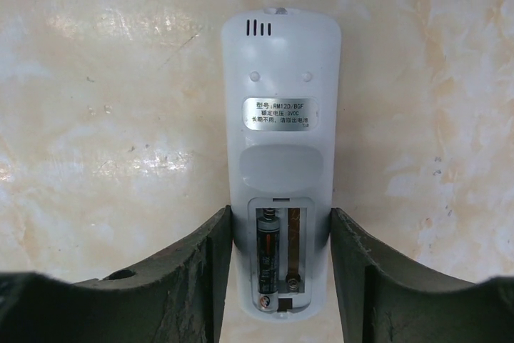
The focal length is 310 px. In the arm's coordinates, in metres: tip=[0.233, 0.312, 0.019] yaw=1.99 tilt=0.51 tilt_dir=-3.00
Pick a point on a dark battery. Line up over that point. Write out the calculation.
Dark battery: at (268, 223)
Spot straight below the gripper: (281, 216)
Error right in the image ≈ -0.008 m
Error up in the image ≈ 0.007 m (as if seen from straight overhead; perspective puts the point's pixel below the landing spot)
Image right, in the arm's axes = (cos(yaw), sin(yaw)) = (cos(1.99), sin(1.99)) = (-0.407, 0.913)
Image up, in the arm's axes = (-sin(yaw), cos(yaw)) = (-0.913, -0.407)
Move = error right × image right + error up × image up = -0.008 × (-0.407, 0.913) + 0.007 × (-0.913, -0.407) = (-0.003, -0.010) m
New position = tip + move = (0.233, 0.312) + (-0.003, -0.010) = (0.230, 0.302) m
Distance to move = √((-0.003)² + (-0.010)²) = 0.010 m
Already lined up (within 0.02 m)? 0.010 < 0.02, so yes
